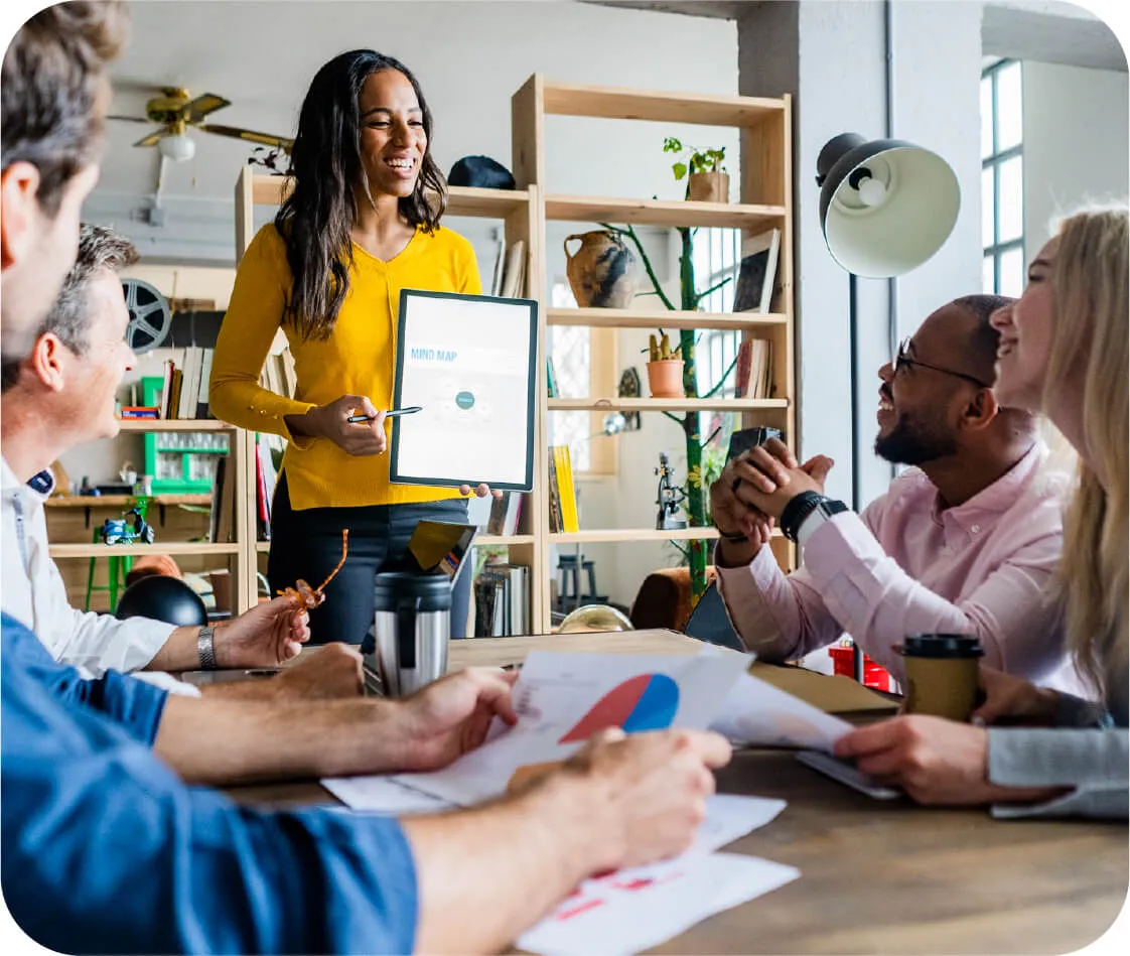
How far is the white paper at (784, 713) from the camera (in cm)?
99.6
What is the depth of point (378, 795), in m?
0.919
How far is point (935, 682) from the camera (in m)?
1.035
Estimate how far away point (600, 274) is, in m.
4.051
